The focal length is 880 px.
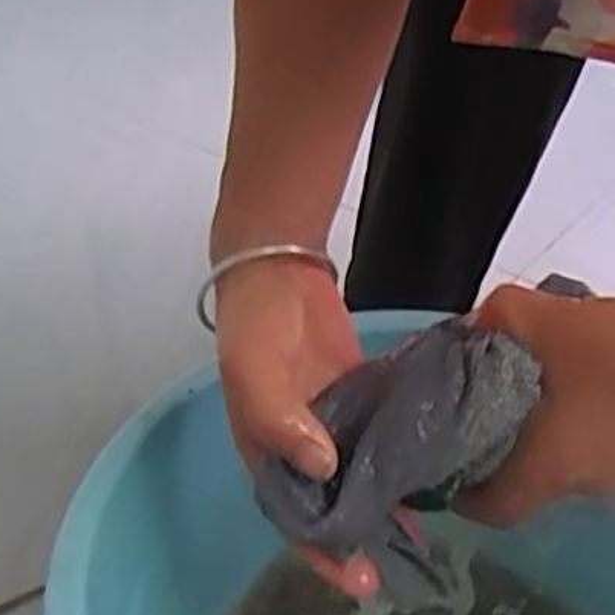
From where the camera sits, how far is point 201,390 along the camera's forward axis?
484 mm

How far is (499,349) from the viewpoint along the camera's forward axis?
13.79 inches

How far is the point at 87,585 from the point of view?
1.279ft

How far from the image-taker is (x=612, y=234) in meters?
1.18

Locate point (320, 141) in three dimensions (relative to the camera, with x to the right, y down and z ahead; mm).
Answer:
(6, -77, 409)

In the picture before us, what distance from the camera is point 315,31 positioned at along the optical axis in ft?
1.33

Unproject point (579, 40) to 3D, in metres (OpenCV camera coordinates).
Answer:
(0.160, -0.157, 0.517)

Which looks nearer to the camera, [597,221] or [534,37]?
[534,37]

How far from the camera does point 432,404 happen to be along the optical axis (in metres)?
0.34

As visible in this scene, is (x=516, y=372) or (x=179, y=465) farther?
(x=179, y=465)

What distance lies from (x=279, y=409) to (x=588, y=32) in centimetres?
31.5

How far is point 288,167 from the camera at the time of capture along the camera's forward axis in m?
0.41

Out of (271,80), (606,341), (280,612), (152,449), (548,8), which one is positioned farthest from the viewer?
(280,612)

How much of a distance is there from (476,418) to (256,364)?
8.9 centimetres

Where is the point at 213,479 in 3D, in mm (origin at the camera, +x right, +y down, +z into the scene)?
(-55, 101, 517)

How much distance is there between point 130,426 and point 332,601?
0.658 ft

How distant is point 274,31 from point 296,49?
0.041 ft

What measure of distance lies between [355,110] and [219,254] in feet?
0.31

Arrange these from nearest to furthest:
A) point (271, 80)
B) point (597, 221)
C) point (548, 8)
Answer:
point (271, 80) < point (548, 8) < point (597, 221)

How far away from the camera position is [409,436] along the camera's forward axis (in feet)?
1.12

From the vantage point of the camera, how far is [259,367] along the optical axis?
1.159ft

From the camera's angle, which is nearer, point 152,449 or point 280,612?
point 152,449
